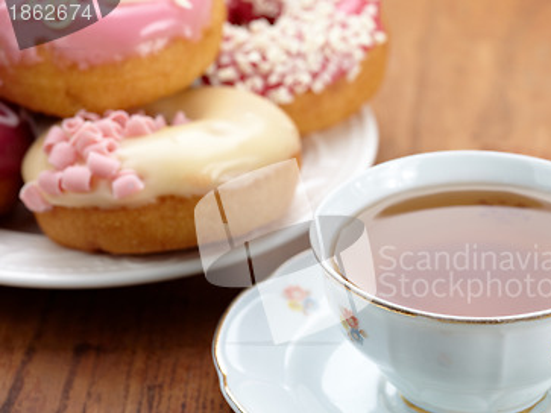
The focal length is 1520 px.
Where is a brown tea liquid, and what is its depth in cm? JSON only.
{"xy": [480, 252], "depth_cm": 45.0}
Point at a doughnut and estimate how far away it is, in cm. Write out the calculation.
Pixel: (157, 169)
Edges: (23, 199), (296, 135)
Span in pixels = √((296 - 23)² + (199 - 135)²) = 280 px
Real span ≈ 9.3 cm
Depth = focal length × real span / span in pixels = 1520 × 9.3 / 280 = 50.5 cm
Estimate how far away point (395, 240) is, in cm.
45.6
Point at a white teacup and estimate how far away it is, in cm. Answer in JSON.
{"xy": [494, 343], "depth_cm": 40.7}
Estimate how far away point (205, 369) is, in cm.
47.8
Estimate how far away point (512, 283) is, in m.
0.435
